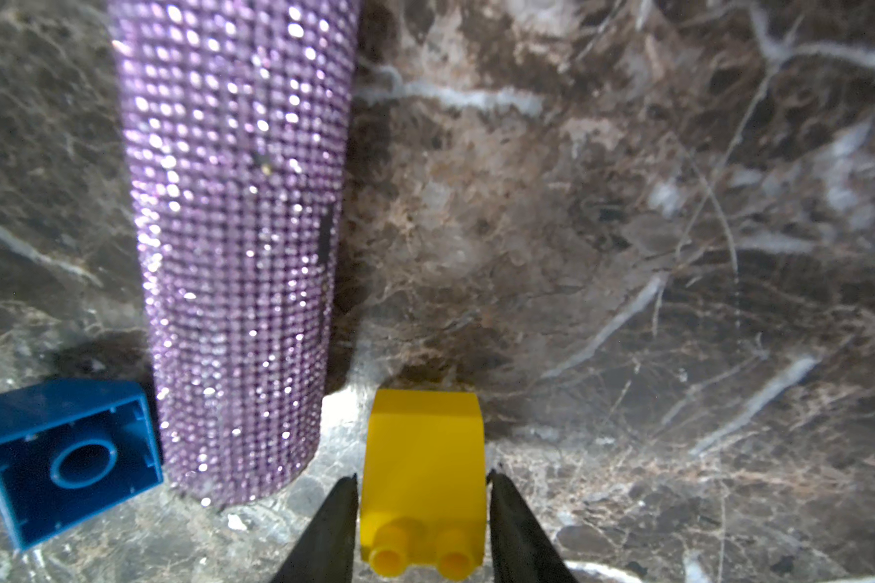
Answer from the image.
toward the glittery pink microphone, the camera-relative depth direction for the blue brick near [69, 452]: closer
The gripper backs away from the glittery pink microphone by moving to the right.
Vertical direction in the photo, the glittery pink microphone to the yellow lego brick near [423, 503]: down.
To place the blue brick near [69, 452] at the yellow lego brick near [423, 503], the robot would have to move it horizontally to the right in the image.
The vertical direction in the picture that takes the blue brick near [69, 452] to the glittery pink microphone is up.
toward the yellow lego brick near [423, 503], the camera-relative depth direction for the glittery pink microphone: farther
